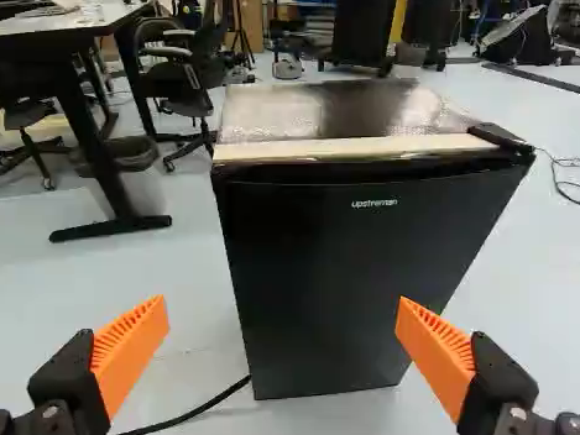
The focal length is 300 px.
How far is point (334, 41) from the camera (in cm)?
374.7
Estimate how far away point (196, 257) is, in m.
1.362
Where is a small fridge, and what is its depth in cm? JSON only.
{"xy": [361, 199], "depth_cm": 43.7}
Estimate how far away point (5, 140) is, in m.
2.295
